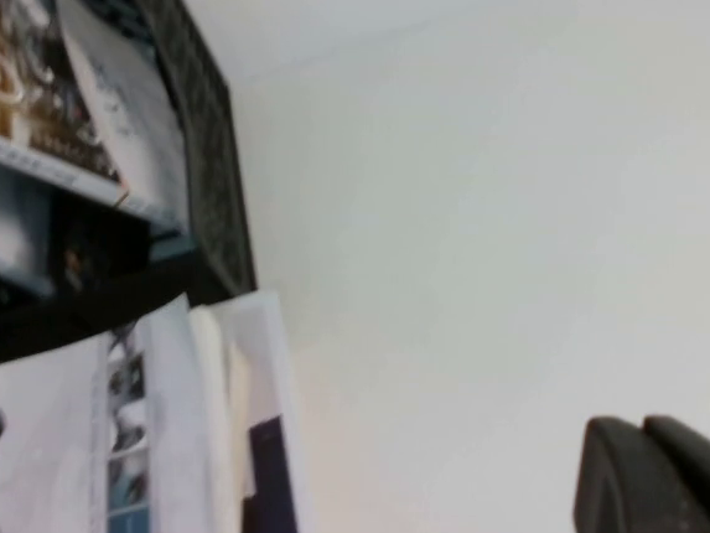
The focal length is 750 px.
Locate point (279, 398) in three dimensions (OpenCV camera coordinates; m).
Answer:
(-0.039, 0.069, 0.390)

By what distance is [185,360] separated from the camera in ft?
1.181

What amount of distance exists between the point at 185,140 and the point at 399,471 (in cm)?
22.7

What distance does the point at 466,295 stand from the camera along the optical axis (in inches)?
17.95

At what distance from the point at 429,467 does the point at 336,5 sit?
1.223 ft

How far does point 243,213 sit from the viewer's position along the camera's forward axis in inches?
20.80

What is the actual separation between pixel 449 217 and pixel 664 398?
6.80 inches

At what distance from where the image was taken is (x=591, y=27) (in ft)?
1.880

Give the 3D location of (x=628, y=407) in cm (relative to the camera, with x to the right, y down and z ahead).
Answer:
(14.1, 7.3, 39.4)

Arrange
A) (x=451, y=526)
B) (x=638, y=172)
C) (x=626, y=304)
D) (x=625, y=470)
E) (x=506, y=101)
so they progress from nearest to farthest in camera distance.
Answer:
(x=625, y=470)
(x=451, y=526)
(x=626, y=304)
(x=638, y=172)
(x=506, y=101)

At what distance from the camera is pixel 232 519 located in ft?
1.125

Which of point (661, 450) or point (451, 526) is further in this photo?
point (451, 526)

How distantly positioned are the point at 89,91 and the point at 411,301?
0.238 metres

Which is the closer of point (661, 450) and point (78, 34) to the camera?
point (661, 450)

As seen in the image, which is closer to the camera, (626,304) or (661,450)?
(661,450)

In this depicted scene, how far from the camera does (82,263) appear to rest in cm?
44.0

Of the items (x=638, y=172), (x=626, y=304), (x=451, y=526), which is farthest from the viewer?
(x=638, y=172)

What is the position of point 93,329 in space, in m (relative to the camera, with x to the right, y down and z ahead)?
(-0.151, 0.036, 0.431)

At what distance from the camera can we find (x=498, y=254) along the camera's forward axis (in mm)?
468

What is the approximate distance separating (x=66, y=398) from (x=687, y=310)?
33.6 cm

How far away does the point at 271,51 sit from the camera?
2.024 ft

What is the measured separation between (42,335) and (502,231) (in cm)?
28.3

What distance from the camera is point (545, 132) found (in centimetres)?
52.1
